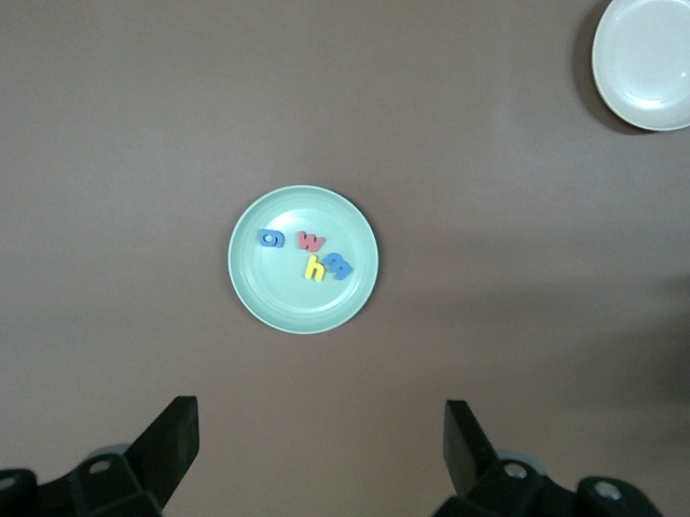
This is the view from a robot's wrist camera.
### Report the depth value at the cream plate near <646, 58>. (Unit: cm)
Judging by eye, the cream plate near <646, 58> is 55.4 cm from the camera.

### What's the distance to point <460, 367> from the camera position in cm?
From the lens, point <460, 367> is about 60.8 cm away.

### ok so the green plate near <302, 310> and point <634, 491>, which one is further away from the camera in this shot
Of the green plate near <302, 310> and point <634, 491>, the more distant from the viewpoint is the green plate near <302, 310>.

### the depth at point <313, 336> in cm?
Seen from the camera, point <313, 336> lies at a depth of 59.7 cm.

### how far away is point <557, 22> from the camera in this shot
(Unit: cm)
From the lens, point <557, 22> is about 55.2 cm away.

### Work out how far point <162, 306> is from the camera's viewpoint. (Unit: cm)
The estimated depth of point <162, 306> from the camera is 58.7 cm.

